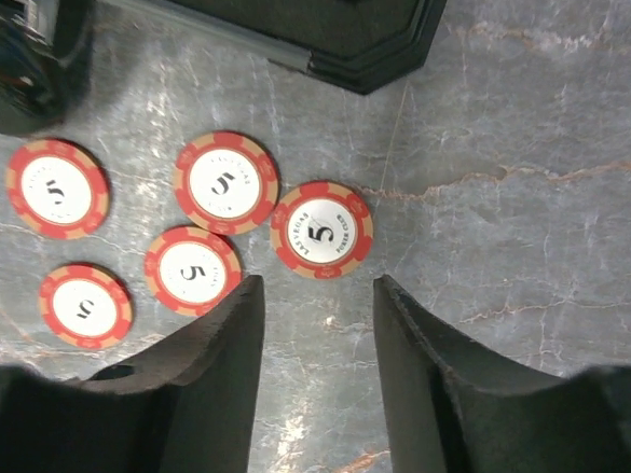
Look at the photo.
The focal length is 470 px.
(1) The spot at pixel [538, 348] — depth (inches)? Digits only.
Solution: 7.8
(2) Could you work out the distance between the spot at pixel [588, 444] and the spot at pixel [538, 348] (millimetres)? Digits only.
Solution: 182
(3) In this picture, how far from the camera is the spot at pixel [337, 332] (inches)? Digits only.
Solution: 7.8
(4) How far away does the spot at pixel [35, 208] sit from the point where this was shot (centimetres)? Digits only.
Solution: 18.3
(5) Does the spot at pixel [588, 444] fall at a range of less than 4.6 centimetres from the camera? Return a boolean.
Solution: true
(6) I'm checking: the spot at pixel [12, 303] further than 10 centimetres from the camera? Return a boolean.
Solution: true
